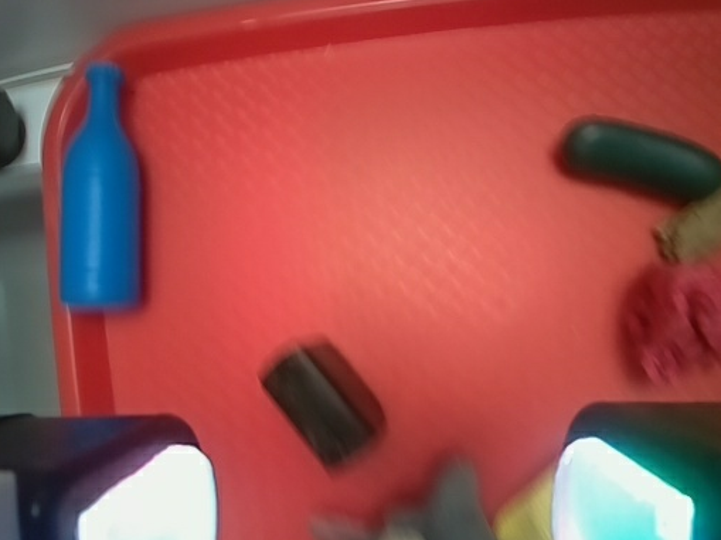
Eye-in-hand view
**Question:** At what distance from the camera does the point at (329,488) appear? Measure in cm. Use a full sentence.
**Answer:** The range from the camera to the point at (329,488) is 21.9 centimetres.

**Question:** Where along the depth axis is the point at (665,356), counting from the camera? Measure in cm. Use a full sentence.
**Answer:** The point at (665,356) has a depth from the camera of 19.0 centimetres.

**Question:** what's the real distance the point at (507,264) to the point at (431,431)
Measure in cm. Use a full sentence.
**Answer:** In the real scene, the point at (507,264) and the point at (431,431) are separated by 8.8 centimetres, point to point.

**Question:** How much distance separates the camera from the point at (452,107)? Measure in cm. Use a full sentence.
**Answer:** Looking through the camera, the point at (452,107) is about 23.3 centimetres away.

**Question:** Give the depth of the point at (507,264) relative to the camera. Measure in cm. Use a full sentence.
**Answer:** The range from the camera to the point at (507,264) is 22.4 centimetres.

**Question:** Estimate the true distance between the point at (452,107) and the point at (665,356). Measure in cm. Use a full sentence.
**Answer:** From the point at (452,107) to the point at (665,356) it is 15.1 centimetres.

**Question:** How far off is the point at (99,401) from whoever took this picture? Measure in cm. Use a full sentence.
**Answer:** Looking through the camera, the point at (99,401) is about 22.2 centimetres away.

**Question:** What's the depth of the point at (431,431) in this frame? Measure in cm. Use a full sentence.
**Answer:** From the viewpoint of this photo, the point at (431,431) is 21.9 centimetres away.

